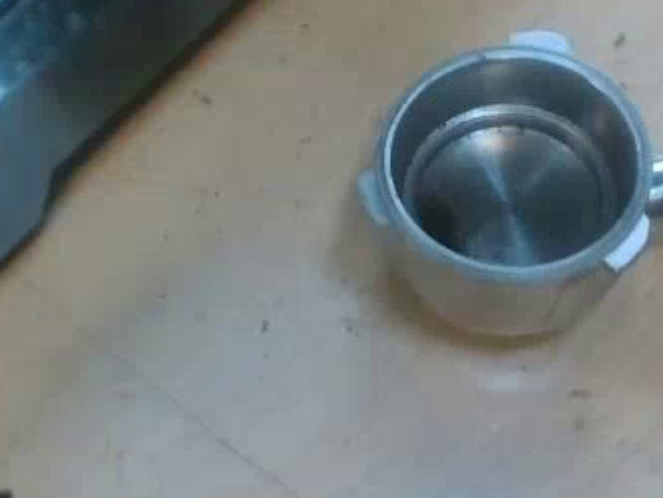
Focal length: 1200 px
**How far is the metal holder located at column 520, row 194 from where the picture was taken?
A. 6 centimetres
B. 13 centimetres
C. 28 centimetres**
C.

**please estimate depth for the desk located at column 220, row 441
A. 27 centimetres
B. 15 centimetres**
A.

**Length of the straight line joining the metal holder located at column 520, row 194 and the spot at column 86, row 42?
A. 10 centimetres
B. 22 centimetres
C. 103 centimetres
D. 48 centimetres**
A.

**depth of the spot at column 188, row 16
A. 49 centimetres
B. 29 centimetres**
B.

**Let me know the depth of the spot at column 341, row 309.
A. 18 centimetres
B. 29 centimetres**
B.

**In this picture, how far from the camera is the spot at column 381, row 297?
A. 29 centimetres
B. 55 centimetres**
A.

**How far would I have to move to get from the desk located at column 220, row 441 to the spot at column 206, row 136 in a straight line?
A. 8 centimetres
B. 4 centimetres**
A.

